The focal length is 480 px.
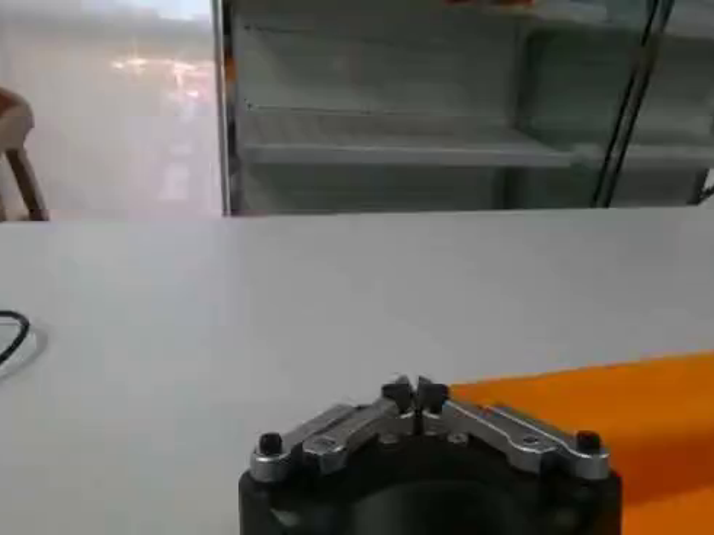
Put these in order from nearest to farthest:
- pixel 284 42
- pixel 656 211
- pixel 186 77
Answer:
pixel 656 211
pixel 284 42
pixel 186 77

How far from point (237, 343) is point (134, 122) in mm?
1399

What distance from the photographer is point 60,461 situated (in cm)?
25.1

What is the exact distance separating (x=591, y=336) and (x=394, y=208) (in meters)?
1.222

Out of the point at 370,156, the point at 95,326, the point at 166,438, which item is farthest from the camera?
the point at 370,156

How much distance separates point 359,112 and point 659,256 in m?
1.070

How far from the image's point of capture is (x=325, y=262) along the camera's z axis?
1.545 feet

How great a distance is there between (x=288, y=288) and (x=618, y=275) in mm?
346

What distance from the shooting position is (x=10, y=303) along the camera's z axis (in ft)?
1.224

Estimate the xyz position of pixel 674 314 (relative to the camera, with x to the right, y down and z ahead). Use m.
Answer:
(0.299, 0.045, 0.431)

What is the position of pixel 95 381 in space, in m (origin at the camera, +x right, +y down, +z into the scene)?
(-0.161, 0.071, 0.304)

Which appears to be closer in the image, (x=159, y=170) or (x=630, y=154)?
(x=630, y=154)

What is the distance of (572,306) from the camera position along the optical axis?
0.431 metres

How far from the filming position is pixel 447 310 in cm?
41.0

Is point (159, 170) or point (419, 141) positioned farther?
point (159, 170)

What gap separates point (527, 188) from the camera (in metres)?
1.542

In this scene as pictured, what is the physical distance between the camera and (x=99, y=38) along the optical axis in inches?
55.10

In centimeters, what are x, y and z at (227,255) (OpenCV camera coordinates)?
(-12.4, -1.2, 47.1)

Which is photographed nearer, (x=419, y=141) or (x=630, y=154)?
(x=419, y=141)

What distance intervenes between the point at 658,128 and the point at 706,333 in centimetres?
170.8

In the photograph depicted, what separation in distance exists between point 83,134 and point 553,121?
141.5 cm

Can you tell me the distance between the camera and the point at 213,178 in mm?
1620

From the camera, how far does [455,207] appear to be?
1.642 meters
